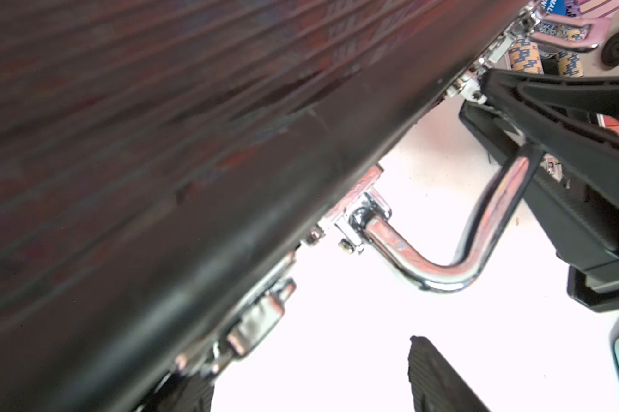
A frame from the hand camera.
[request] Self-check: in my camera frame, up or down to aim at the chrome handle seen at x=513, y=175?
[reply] Up, in its own frame.
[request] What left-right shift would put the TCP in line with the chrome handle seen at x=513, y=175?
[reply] 7.4 centimetres right, more or less.
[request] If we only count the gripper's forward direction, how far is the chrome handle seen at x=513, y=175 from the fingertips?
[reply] The chrome handle seen at x=513, y=175: 3.7 centimetres.
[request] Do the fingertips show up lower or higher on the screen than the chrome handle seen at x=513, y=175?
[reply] In the image, the fingertips appear lower than the chrome handle seen at x=513, y=175.
